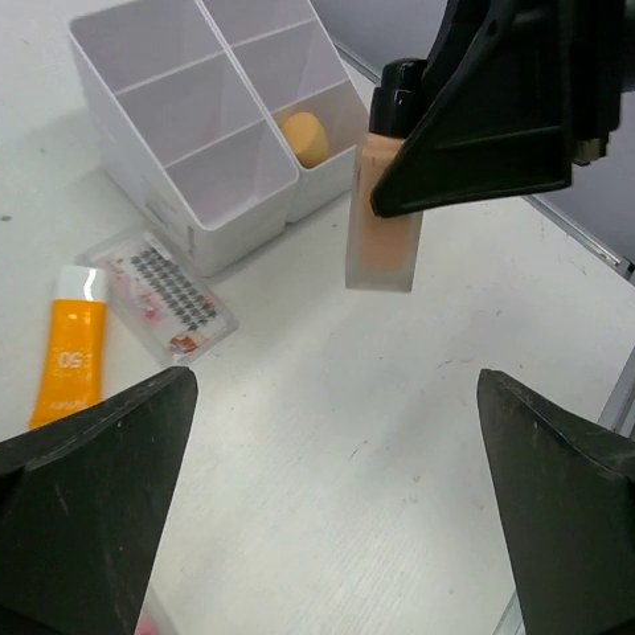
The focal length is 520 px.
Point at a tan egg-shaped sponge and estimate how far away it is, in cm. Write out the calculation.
Pixel: (306, 136)
Edges: (294, 116), (321, 163)
Apparent size = sqrt((321 - 294)**2 + (163 - 116)**2) = 54 px
Real size ~ 4.2 cm
Depth = focal length * real size / apparent size = 520 * 4.2 / 54 = 40.4 cm
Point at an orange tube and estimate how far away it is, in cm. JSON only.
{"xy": [72, 357], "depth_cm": 35.2}
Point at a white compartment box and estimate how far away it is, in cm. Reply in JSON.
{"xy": [224, 225], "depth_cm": 37.1}
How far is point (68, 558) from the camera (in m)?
0.09
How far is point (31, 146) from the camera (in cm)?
43.5
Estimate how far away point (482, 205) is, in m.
0.55
